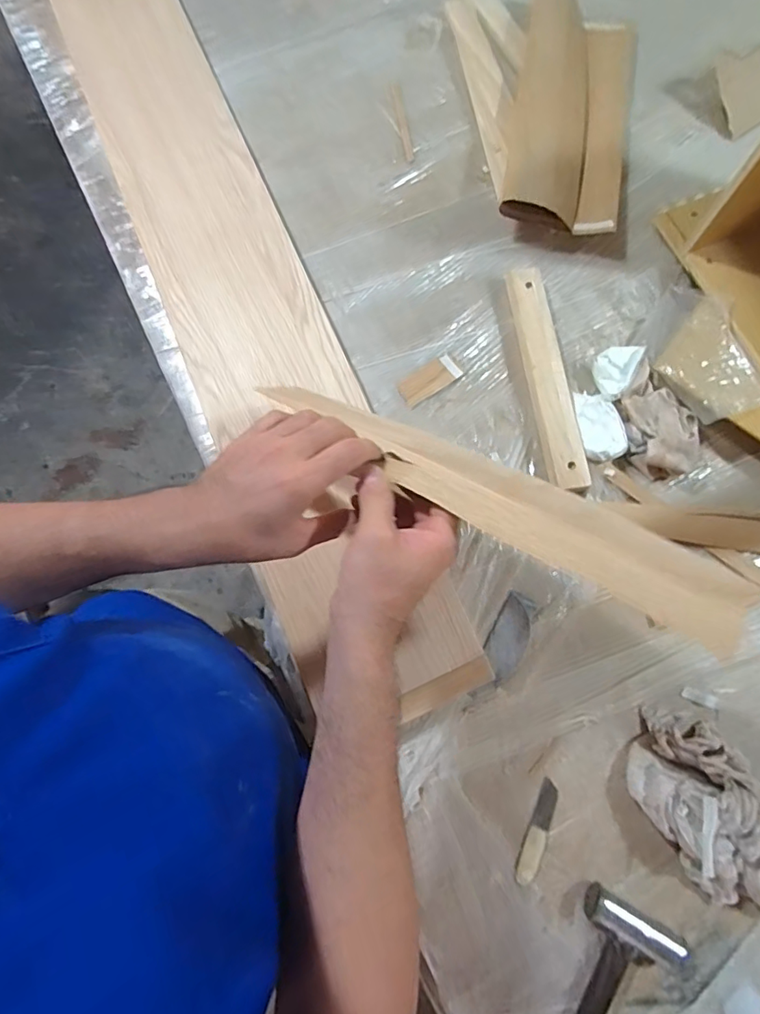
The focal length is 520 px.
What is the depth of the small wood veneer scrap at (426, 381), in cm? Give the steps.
Opposite edges: (402, 398), (455, 362)
Physical size parallel to the image plane ≈ 7.8 cm
Size in the image = √((455 - 402)² + (398 - 362)²) = 64 px
Depth = focal length · physical size / size in the image = 520 · 7.8 / 64 = 63.4 cm
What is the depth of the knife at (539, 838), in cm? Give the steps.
Opposite edges: (553, 782), (521, 885)
Physical size parallel to the image plane ≈ 10.5 cm
Size in the image = √((553 - 521)² + (885 - 782)²) = 108 px
Depth = focal length · physical size / size in the image = 520 · 10.5 / 108 = 50.6 cm
